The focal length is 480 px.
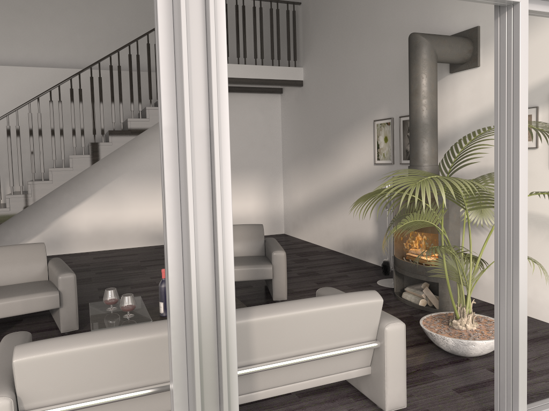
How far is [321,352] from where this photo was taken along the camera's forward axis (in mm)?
2521

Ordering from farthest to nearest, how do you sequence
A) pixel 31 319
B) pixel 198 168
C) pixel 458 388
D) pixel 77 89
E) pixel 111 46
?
pixel 111 46
pixel 77 89
pixel 31 319
pixel 458 388
pixel 198 168

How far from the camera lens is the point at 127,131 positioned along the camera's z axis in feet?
23.2

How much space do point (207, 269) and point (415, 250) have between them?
11.4ft

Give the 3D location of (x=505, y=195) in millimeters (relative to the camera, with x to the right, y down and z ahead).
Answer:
(1149, 42, 2364)

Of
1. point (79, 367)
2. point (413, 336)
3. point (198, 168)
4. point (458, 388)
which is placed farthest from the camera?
point (413, 336)

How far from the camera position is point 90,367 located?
2.06 m

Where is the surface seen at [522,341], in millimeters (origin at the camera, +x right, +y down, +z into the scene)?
(1222, 763, 2340)

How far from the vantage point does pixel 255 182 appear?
8945mm

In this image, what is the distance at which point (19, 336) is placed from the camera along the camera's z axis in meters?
2.55

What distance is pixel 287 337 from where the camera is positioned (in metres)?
2.43

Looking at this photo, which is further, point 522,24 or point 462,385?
point 462,385

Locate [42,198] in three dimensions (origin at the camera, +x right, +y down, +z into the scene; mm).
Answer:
(-3700, 178, 7581)

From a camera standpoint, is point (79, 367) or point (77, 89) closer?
point (79, 367)

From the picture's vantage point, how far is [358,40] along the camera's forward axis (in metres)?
6.50

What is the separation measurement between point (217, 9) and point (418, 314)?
11.6 ft

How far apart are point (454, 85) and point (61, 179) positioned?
17.4 feet

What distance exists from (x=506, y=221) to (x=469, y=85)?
274 centimetres

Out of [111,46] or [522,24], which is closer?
[522,24]

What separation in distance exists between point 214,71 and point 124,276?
5.00 metres

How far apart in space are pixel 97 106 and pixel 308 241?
4.20 metres

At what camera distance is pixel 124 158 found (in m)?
8.02

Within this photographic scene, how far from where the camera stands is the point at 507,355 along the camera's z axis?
2.40 meters
